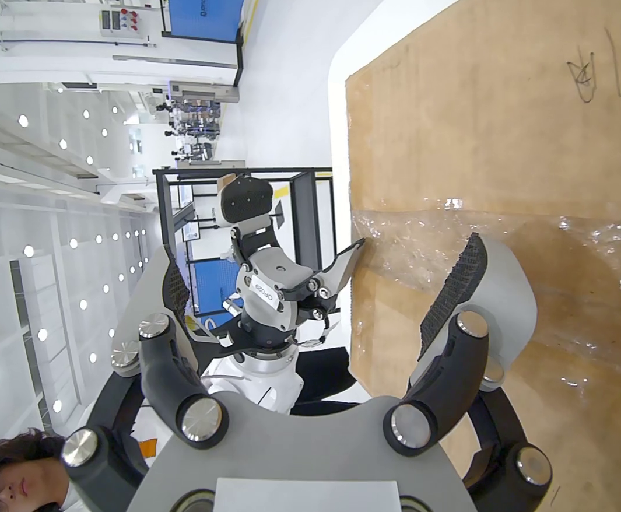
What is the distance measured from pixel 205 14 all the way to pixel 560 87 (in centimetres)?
458.2

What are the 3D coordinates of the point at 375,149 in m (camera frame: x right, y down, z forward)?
(0.041, -0.070, 0.175)

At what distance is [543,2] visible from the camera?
80 millimetres

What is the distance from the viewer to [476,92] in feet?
0.363

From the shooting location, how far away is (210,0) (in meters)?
2.948

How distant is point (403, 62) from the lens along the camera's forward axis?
0.465ft

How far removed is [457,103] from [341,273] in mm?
129

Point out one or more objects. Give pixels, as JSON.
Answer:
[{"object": "box", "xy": [511, 107]}, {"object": "clear glossy tape strip", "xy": [540, 248]}]

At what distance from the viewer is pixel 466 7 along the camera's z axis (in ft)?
0.341

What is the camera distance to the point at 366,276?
20.8cm

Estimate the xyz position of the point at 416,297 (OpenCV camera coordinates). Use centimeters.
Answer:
(6.2, 2.5, 16.9)

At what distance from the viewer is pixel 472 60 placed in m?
0.109

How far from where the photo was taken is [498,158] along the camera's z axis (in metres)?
0.109

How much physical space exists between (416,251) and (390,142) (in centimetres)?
6.9

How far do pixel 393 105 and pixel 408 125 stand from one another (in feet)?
0.058
